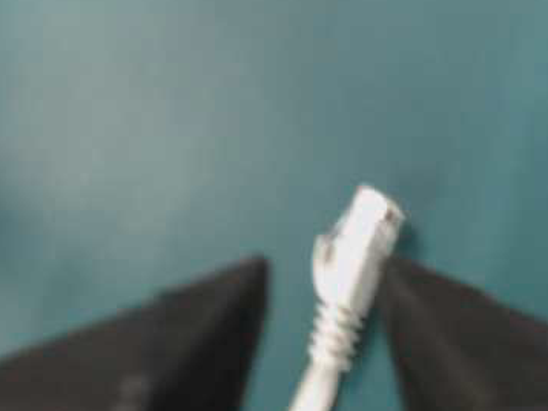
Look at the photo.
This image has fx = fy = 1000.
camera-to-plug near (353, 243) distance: 8.3 in
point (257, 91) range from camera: 9.7 in
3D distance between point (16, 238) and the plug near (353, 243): 3.3 in
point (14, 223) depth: 9.6 in
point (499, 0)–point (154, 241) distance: 4.0 in
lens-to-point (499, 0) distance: 9.6 in
